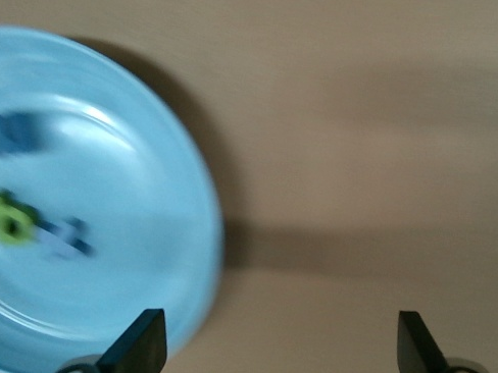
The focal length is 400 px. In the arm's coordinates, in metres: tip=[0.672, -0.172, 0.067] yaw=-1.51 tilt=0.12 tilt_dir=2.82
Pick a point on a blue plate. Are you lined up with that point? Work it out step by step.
Blue plate: pixel (102, 232)
Spot straight below the gripper: (294, 264)
Gap right in the image ≈ -0.112 m
Gap up in the image ≈ 0.022 m
Image right, in the arm's axes = (cos(yaw), sin(yaw)) = (cos(-1.51), sin(-1.51)) = (0.061, -0.998)
Image up, in the arm's axes = (-sin(yaw), cos(yaw)) = (0.998, 0.061)
Move = gap right * image right + gap up * image up = -0.112 * (0.061, -0.998) + 0.022 * (0.998, 0.061) = (0.015, 0.113) m
Goal = tip + move = (0.672, -0.172) + (0.015, 0.113) = (0.687, -0.059) m
Distance to move = sqrt(0.015^2 + 0.113^2) = 0.114 m
Lined up (within 0.02 m)? 0.114 >= 0.02, so no
